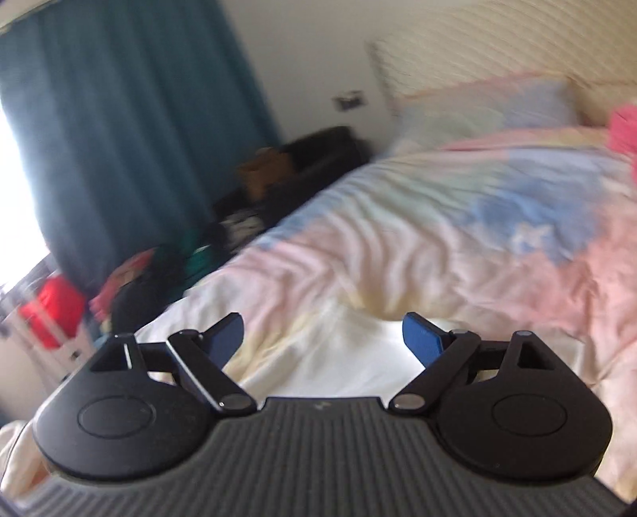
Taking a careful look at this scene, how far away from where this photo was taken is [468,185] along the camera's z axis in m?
0.566

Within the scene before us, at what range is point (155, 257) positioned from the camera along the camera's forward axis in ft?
4.208

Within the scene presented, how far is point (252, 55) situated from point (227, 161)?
0.738 m

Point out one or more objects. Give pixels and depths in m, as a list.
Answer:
- pastel duvet (458, 255): 0.415 m
- pillow (497, 107): 0.713 m

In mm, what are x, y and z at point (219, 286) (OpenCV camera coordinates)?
(-224, 82, 603)

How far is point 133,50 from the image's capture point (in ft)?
3.792

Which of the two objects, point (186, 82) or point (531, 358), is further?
point (186, 82)

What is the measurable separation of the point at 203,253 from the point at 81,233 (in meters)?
0.764

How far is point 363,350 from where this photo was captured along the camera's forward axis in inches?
13.02

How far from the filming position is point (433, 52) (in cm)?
88.8

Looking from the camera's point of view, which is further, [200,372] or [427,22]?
[427,22]

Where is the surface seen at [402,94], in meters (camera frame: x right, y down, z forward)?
(0.316, -0.627, 1.072)

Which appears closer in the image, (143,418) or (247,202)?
(143,418)

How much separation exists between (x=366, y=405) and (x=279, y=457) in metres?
0.022

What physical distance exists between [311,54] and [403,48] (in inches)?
22.76

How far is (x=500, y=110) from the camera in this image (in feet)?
2.307

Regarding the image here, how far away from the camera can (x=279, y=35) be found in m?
1.368

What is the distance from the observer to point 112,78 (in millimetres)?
1121
